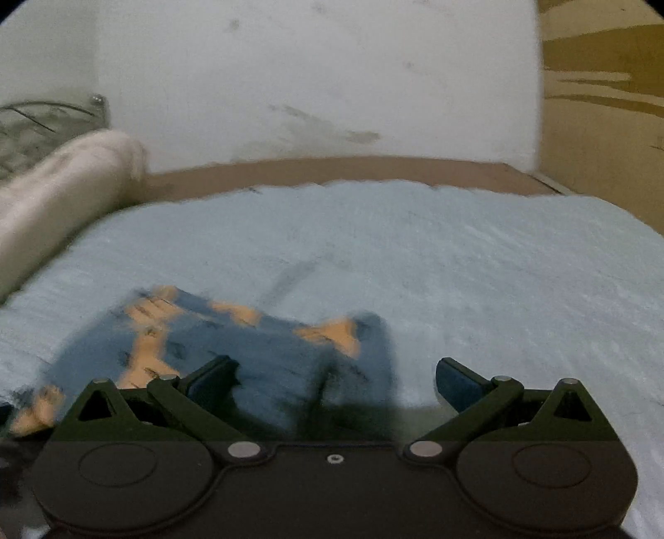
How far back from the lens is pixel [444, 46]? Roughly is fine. It's 93 cm away.
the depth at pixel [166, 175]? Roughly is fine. 129 cm or so.
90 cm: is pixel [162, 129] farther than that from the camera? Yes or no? yes
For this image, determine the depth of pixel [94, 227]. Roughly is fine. It's 54 cm away.
